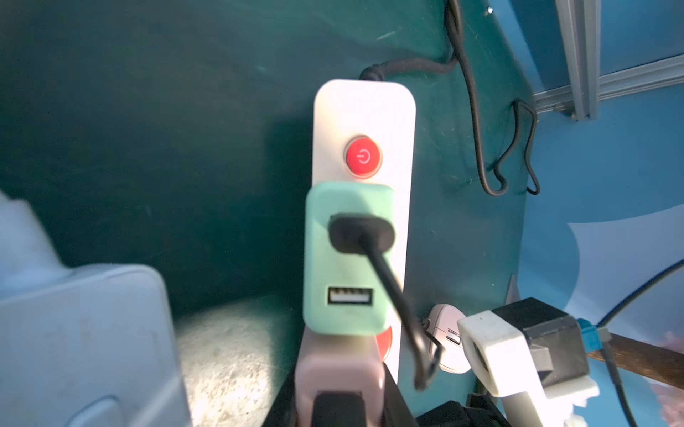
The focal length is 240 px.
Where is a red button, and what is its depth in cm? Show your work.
Position in the image: (363, 157)
Opposite edges: (349, 143), (377, 171)
Size in pixels = √((377 - 349)² + (171 - 143)²) = 40 px
Actual size ≈ 1.5 cm
Depth = focal length · actual size / size in pixels = 240 · 1.5 / 40 = 9.0 cm
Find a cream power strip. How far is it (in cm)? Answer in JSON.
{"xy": [365, 111], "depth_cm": 9.5}
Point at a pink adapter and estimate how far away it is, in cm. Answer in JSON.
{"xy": [335, 364], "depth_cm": 7.0}
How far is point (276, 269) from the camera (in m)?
0.127
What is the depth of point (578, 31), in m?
0.282
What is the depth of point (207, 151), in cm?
10.0
